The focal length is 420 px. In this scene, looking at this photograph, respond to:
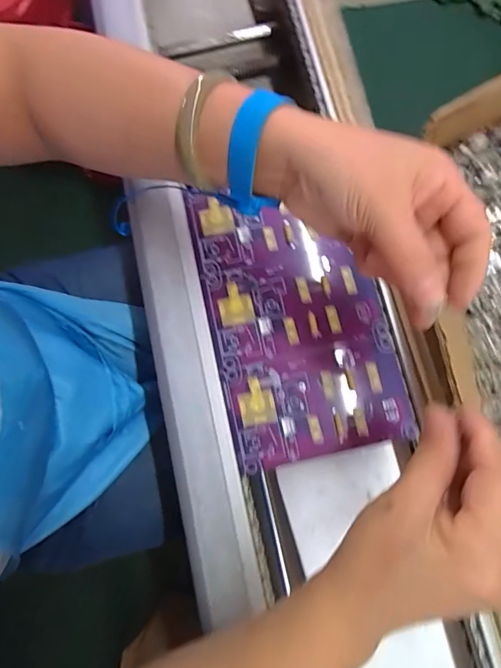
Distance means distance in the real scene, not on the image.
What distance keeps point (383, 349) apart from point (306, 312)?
0.230 feet

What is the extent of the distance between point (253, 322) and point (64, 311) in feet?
0.890

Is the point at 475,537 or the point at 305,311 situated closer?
the point at 475,537

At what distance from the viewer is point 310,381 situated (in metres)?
0.348

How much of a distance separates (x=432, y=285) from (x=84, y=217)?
1255mm

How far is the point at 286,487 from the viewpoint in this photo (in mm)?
386

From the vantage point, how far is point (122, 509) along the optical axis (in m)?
0.497

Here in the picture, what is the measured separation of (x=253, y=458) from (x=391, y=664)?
21.0 centimetres

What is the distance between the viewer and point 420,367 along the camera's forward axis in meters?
0.344

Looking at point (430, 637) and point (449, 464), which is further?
point (430, 637)

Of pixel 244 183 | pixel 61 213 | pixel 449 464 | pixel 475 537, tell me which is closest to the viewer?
pixel 475 537

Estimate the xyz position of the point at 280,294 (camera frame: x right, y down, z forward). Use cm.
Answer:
(2.6, -3.4, 36.4)

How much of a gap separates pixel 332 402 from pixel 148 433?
0.264 metres

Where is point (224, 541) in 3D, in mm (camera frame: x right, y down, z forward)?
(-19, 155, 317)

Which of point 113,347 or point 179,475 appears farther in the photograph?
point 113,347

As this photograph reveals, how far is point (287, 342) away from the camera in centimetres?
35.5

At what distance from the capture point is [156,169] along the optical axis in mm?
297

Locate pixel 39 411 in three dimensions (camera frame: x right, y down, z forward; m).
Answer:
(-0.162, 0.059, 0.327)

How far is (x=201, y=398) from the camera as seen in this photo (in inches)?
13.35

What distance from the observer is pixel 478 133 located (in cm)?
32.5

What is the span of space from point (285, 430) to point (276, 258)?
0.478 ft

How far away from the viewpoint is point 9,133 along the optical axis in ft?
1.028

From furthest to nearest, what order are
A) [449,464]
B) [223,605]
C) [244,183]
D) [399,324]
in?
[399,324]
[223,605]
[244,183]
[449,464]
